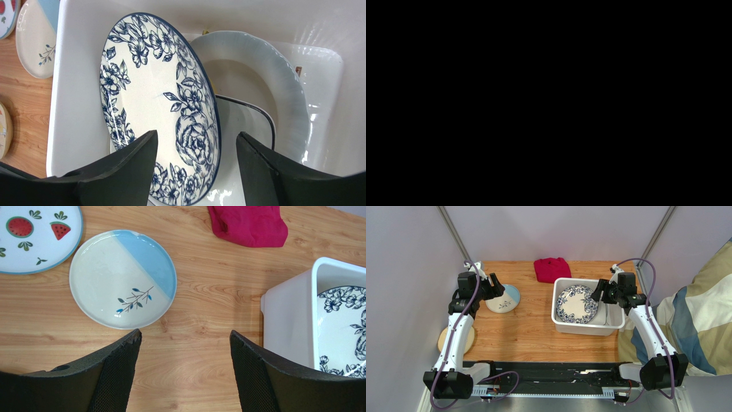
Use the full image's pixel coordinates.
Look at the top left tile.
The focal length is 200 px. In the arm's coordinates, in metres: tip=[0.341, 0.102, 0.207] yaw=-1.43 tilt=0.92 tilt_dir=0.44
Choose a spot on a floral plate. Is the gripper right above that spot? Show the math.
Floral plate: pixel (158, 107)
Spot straight below the gripper: (240, 120)
Error right in the picture: about -0.068 m
Error up in the picture: about 0.021 m
Picture right, in the arm's axes = (cos(yaw), sin(yaw)) = (cos(-1.43), sin(-1.43)) = (0.140, -0.990)
Picture up, in the arm's axes = (-sin(yaw), cos(yaw)) = (0.990, 0.140)
Move = error right * picture right + error up * picture up = -0.068 * (0.140, -0.990) + 0.021 * (0.990, 0.140) = (0.011, 0.070) m
Goal = tip + move = (0.341, 0.102) + (0.011, 0.070) = (0.352, 0.172) m
Distance to move = sqrt(0.011^2 + 0.070^2) = 0.071 m
Lined up (within 0.02 m)? 0.071 >= 0.02, so no
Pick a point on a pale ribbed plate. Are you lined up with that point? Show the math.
Pale ribbed plate: pixel (280, 88)
Spot straight below the gripper: (240, 120)
Error right in the picture: about 0.059 m
Error up in the picture: about 0.039 m
Picture right, in the arm's axes = (cos(yaw), sin(yaw)) = (cos(-1.43), sin(-1.43)) = (0.140, -0.990)
Picture up, in the arm's axes = (-sin(yaw), cos(yaw)) = (0.990, 0.140)
Move = error right * picture right + error up * picture up = 0.059 * (0.140, -0.990) + 0.039 * (0.990, 0.140) = (0.047, -0.053) m
Goal = tip + move = (0.341, 0.102) + (0.047, -0.053) = (0.388, 0.049) m
Distance to move = sqrt(0.047^2 + (-0.053)^2) = 0.071 m
Lined up (within 0.02 m)? 0.071 >= 0.02, so no
